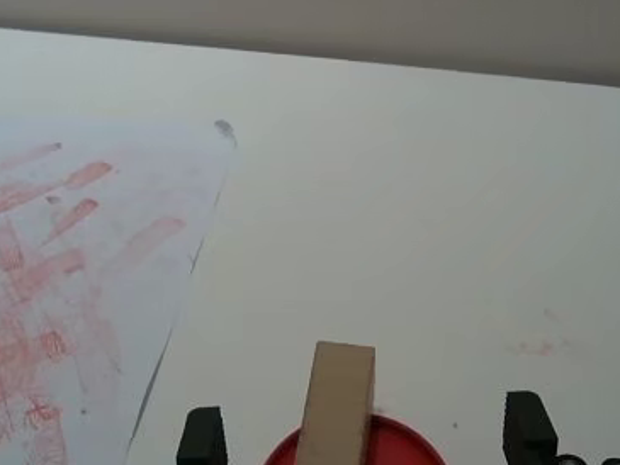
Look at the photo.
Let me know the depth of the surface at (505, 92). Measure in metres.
0.345 m.
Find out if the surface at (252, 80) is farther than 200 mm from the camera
Yes.
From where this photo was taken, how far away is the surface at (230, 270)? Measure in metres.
0.289 m.
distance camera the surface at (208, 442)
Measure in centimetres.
16.3 cm.
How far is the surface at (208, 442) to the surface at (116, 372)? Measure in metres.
0.108 m.
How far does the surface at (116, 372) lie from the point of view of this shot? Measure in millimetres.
259 mm.
